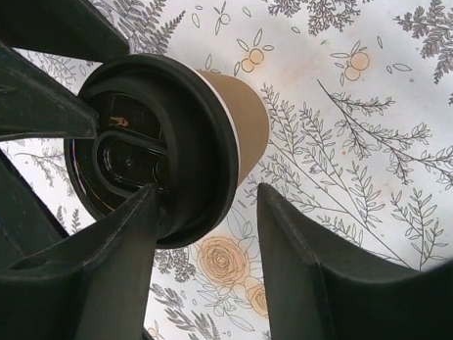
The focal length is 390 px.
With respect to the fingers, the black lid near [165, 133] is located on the left.
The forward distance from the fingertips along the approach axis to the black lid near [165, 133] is 1.4cm.
